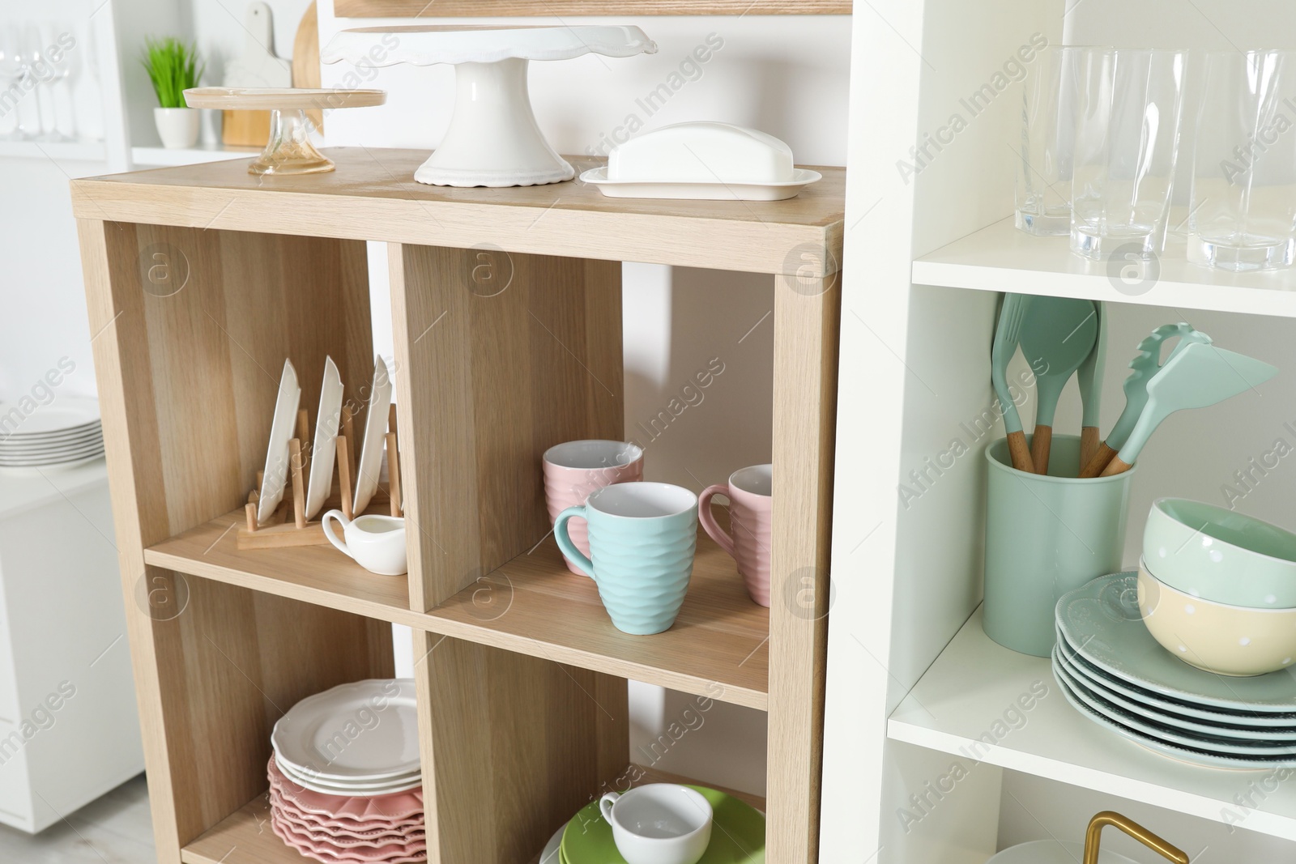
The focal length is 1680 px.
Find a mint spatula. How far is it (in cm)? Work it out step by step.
Position in the image: (1001, 375)
Edge pixels: (1004, 294), (1019, 470)
Size in pixels = √((1019 − 1004)² + (470 − 294)²) = 177 px
True size ≈ 13.6 cm
Depth = focal length × true size / size in pixels = 1680 × 13.6 / 177 = 129.1 cm
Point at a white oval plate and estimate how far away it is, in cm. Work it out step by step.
Position in the image: (700, 187)
Edge pixels: (581, 181), (820, 179)
Size in pixels = √((820 − 581)² + (181 − 179)²) = 239 px
True size ≈ 18.0 cm
Depth = focal length × true size / size in pixels = 1680 × 18.0 / 239 = 126.5 cm
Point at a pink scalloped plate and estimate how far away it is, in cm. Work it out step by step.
Position in the image: (345, 823)
Edge pixels: (271, 809), (423, 829)
Size in pixels = √((423 − 271)² + (829 − 809)²) = 153 px
True size ≈ 14.5 cm
Depth = focal length × true size / size in pixels = 1680 × 14.5 / 153 = 159.2 cm
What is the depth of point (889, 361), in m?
1.148
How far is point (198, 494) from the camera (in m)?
1.593
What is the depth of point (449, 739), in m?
1.450
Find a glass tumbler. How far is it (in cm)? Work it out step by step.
Position in the image: (1125, 149)
Edge pixels: (1110, 255), (1138, 51)
Size in pixels = √((1138 − 1110)² + (255 − 51)²) = 206 px
True size ≈ 13.8 cm
Depth = focal length × true size / size in pixels = 1680 × 13.8 / 206 = 112.5 cm
